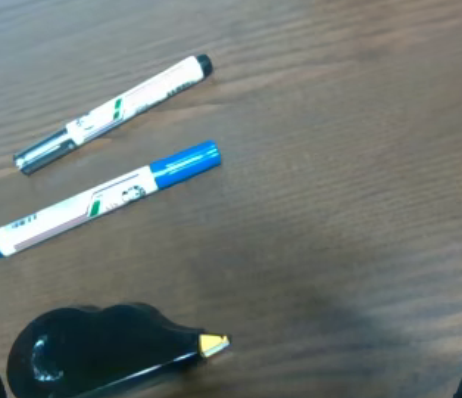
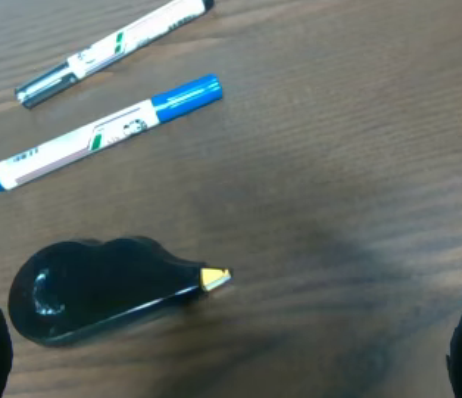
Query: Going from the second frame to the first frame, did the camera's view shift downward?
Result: no
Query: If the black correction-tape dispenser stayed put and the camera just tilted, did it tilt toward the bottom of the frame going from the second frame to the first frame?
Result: no
